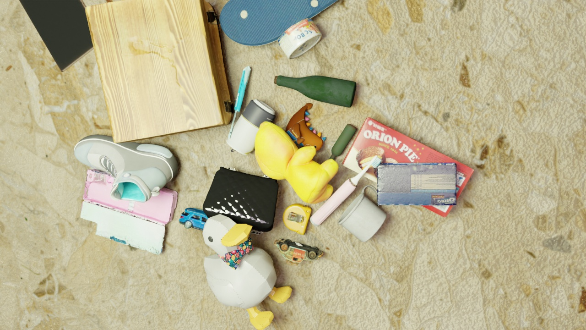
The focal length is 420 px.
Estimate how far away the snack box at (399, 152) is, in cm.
86.9
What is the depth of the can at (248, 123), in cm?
92.2
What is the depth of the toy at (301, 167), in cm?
87.8
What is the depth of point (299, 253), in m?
0.916
